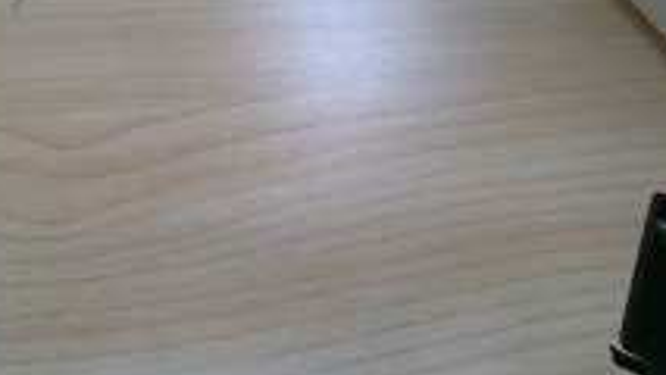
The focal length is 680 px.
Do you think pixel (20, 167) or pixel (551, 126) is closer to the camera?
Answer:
Pixel (20, 167)
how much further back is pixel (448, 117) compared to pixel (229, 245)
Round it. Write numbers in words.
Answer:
Four centimetres
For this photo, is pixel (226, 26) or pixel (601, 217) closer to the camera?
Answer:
Pixel (601, 217)
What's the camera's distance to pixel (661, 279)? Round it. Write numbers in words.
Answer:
Nine centimetres
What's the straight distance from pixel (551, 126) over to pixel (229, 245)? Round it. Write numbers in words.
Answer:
Ten centimetres
